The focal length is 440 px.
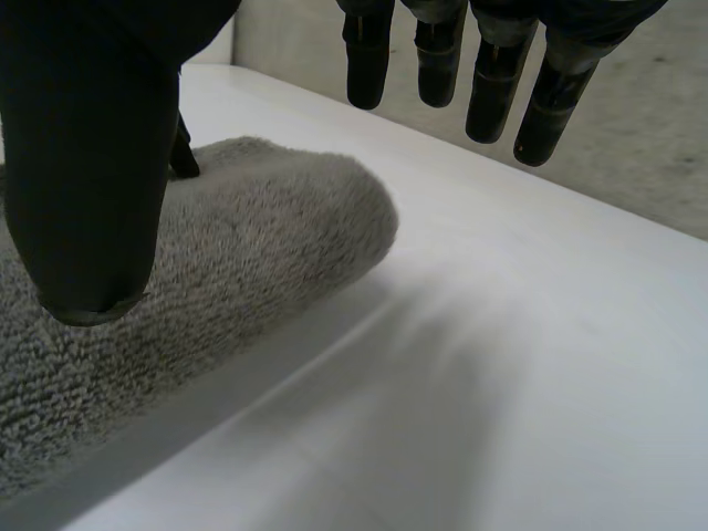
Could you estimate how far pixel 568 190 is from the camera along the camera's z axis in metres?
0.57

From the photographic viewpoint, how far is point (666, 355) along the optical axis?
0.884 ft

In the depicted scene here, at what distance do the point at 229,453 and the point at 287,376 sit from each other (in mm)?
44

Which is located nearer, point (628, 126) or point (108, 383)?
point (108, 383)

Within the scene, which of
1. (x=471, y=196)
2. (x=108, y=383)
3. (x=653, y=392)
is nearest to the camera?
(x=108, y=383)

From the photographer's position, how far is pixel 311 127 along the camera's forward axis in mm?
555

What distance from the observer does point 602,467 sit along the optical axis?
18.4 cm

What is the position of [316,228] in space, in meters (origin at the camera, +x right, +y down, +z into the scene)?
(-0.015, -0.015, 0.196)

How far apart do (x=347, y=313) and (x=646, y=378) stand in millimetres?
174

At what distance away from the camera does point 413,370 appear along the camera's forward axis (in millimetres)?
212

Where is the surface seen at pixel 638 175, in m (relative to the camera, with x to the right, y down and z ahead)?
(0.354, -0.106, 0.530)

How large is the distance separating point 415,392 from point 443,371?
24 mm

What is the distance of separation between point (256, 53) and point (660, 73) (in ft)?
2.20

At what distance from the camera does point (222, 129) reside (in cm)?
46.4

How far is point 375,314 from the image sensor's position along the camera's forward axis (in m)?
0.24

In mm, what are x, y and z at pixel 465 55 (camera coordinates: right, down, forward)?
(162, -290, 610)

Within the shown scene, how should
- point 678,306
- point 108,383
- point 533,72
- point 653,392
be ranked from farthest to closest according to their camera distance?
point 533,72
point 678,306
point 653,392
point 108,383

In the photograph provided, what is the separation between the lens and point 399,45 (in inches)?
26.15

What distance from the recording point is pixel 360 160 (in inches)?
18.70

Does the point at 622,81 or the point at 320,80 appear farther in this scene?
the point at 320,80

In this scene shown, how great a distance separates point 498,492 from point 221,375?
0.391 ft

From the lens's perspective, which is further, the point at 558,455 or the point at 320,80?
the point at 320,80

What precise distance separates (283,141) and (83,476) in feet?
1.29
